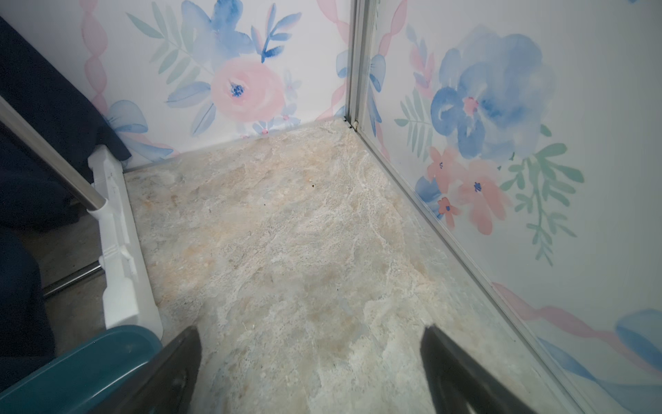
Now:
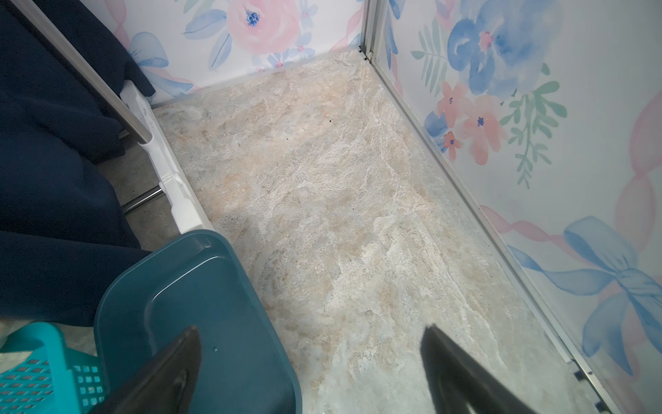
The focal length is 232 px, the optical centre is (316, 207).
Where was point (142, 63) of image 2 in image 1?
[119, 129]
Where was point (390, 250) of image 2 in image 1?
[386, 349]
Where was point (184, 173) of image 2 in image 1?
[139, 243]
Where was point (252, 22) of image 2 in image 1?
[237, 93]
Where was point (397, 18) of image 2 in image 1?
[378, 91]
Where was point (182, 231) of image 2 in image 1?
[108, 324]
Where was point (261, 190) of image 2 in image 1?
[227, 265]
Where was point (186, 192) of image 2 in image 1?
[130, 269]
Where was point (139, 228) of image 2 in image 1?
[63, 316]
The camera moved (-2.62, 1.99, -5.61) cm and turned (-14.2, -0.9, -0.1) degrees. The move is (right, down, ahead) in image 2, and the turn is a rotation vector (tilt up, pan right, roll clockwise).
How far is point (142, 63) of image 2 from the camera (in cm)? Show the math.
Match in image 1: (119, 129)
Lens distortion: small, but non-square pixels can throw off triangulation
Depth by eye ≈ 45.6 cm
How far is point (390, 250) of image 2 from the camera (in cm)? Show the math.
Match in image 1: (386, 349)
Lens distortion: small, but non-square pixels can throw off triangulation
Depth by eye ≈ 34.3 cm
